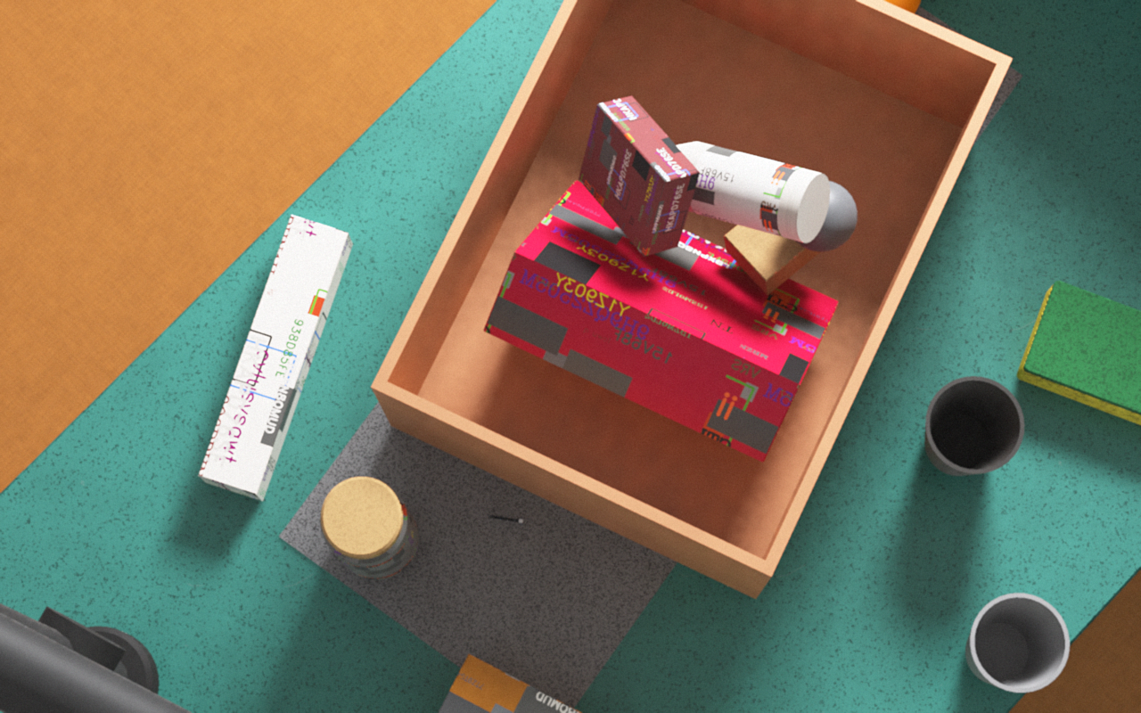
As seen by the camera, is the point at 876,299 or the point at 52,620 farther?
the point at 876,299

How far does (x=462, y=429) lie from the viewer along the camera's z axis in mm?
1726

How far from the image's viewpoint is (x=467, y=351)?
6.252ft

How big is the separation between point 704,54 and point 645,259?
0.711 feet

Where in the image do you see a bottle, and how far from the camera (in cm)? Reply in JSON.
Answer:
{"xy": [758, 192], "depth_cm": 173.3}

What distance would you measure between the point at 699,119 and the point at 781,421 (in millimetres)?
303

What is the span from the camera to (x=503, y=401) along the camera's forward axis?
6.228 feet

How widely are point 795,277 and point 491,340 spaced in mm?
233

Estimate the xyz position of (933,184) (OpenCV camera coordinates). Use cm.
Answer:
(27.5, -13.1, 192.5)

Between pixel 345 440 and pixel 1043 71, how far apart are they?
60.1 cm

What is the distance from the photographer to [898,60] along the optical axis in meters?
1.855

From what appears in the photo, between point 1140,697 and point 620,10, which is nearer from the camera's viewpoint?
point 620,10

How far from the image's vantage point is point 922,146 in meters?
1.931

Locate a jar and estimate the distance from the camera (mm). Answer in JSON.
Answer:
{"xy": [369, 528], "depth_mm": 1742}

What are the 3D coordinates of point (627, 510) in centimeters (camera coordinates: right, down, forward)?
(3.8, 10.4, 172.5)

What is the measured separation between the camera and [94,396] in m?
2.700

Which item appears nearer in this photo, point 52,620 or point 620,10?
point 52,620

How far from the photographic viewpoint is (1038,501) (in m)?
1.885

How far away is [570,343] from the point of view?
1.757 metres
